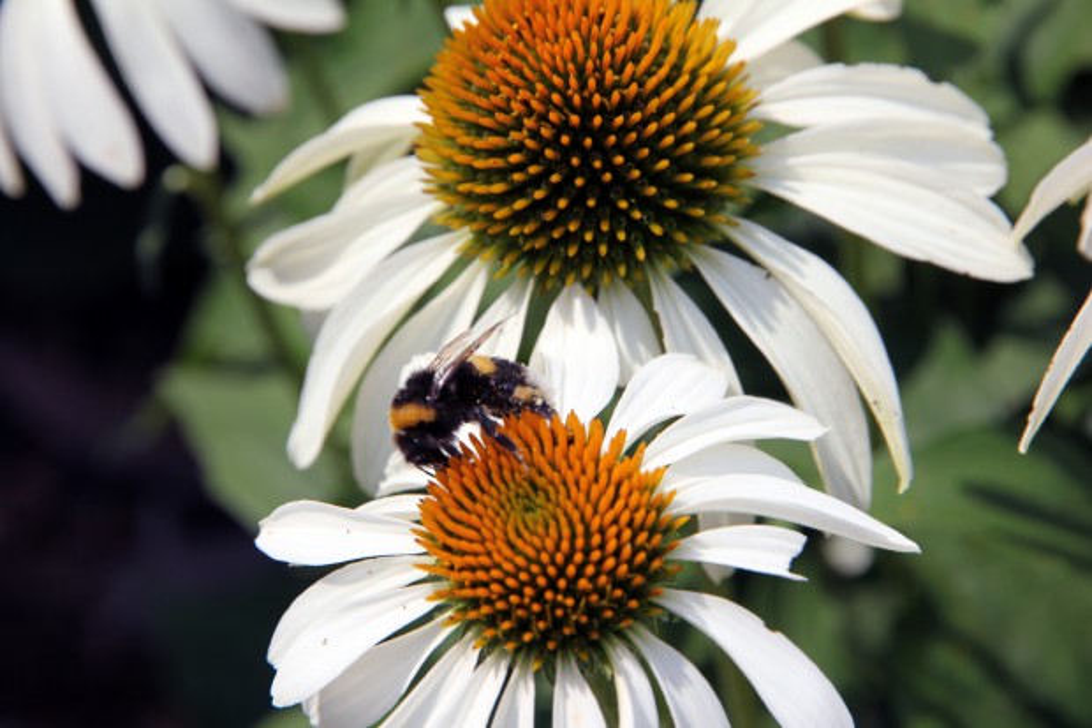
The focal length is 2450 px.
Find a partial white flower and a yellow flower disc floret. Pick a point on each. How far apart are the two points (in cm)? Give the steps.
Partial white flower: at (559, 564), depth ≈ 24.6 cm
Yellow flower disc floret: at (546, 536), depth ≈ 24.7 cm
Difference across the image ≈ 0.3 cm
Depth difference = 24.7 - 24.6 = 0.1 cm
Total distance = √(difference across the image² + depth difference²) = √(0.3² + 0.1²) = 0.3 cm
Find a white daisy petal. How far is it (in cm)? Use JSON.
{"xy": [899, 208], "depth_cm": 26.8}
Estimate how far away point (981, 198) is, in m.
0.266
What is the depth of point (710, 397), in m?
0.248
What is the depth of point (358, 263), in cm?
28.9
